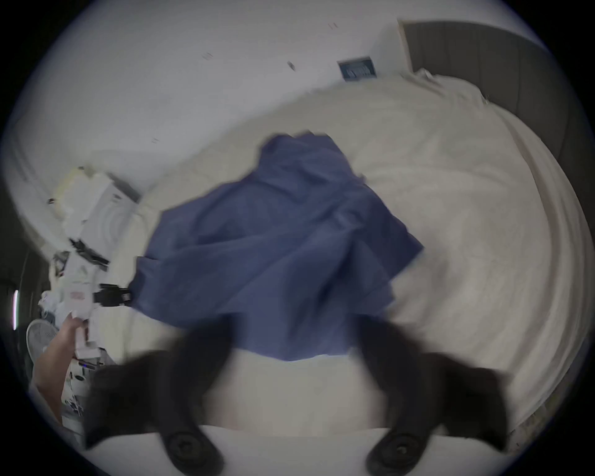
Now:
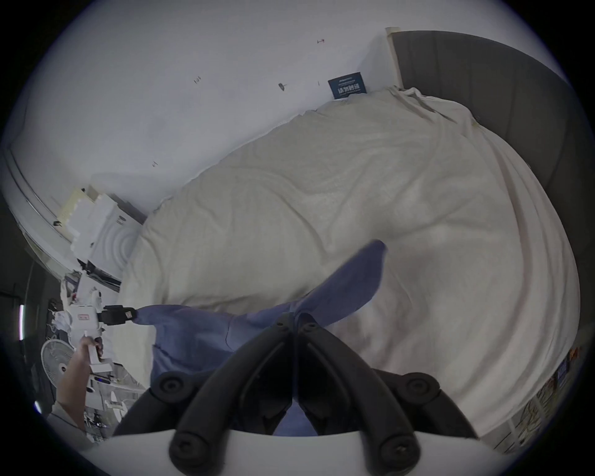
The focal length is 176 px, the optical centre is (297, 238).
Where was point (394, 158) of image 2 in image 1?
[407, 120]
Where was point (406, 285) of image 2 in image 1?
[437, 235]
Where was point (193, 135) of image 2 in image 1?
[197, 110]
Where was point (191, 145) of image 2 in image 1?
[194, 120]
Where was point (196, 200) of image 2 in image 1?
[193, 170]
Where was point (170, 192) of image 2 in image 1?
[168, 170]
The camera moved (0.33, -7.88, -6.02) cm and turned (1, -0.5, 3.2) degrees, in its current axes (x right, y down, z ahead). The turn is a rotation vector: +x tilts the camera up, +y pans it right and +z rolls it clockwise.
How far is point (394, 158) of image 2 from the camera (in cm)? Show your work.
Same point in image 1: (407, 120)
Lens distortion: too large to triangulate
Depth by eye ≈ 33.3 cm
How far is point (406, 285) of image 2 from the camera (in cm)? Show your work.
Same point in image 1: (437, 235)
Lens distortion: too large to triangulate
Depth by eye ≈ 22.3 cm
